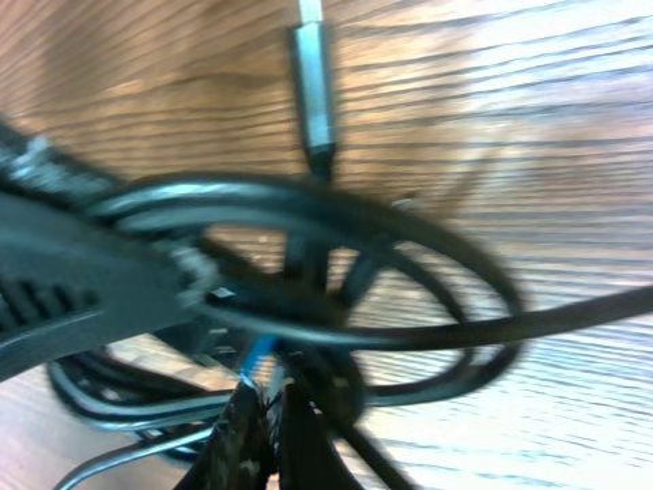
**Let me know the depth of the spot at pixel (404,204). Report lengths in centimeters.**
17.7

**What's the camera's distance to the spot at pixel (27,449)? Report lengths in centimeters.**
39.9

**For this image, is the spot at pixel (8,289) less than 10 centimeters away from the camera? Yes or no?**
yes

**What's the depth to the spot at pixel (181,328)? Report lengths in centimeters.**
9.3

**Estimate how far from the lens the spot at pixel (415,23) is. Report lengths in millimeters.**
160

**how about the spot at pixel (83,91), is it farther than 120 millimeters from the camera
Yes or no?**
yes

